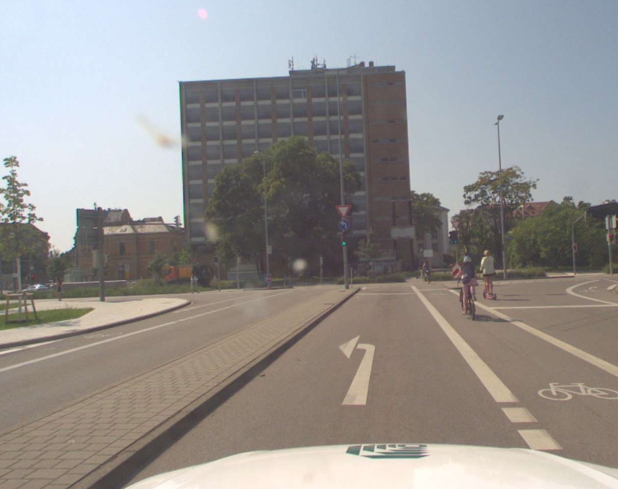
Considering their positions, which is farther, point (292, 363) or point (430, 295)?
point (430, 295)

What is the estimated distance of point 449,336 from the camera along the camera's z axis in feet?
31.5

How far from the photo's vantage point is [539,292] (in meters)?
20.8

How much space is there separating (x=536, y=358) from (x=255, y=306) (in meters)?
14.0

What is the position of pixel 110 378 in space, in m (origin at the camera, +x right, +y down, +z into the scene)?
(-2.76, 1.89, 7.49)

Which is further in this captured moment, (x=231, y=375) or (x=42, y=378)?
(x=42, y=378)

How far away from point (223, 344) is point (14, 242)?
14026 millimetres

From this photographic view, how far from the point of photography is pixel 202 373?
22.2 ft

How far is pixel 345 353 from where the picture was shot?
8.23m

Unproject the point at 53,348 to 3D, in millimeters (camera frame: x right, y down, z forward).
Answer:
(-5452, 2247, 11650)

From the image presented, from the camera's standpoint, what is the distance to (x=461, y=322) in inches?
454

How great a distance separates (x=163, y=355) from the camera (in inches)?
363

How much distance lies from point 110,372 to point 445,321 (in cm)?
761

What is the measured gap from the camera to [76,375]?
816 centimetres

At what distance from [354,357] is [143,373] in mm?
3040

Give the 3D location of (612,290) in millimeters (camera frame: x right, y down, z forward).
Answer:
(13500, 2011, 20135)

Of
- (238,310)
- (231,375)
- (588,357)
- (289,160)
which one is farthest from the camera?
(289,160)

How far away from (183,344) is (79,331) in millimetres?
5164

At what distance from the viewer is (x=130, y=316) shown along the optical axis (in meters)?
18.4

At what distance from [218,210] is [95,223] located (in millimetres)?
32844

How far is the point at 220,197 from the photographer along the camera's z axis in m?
68.4

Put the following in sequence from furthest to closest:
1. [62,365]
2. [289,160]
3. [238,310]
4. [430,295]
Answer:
[289,160]
[430,295]
[238,310]
[62,365]

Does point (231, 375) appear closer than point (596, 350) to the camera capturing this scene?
Yes
